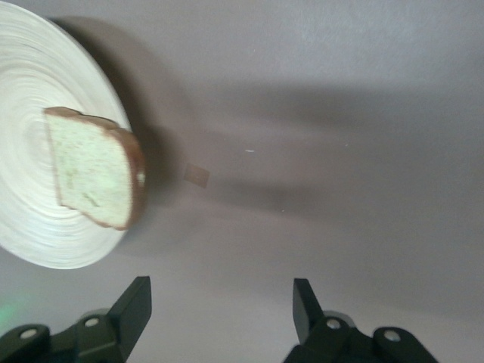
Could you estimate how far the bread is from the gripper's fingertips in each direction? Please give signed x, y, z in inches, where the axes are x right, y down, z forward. (-5.7, -3.5, 5.8)
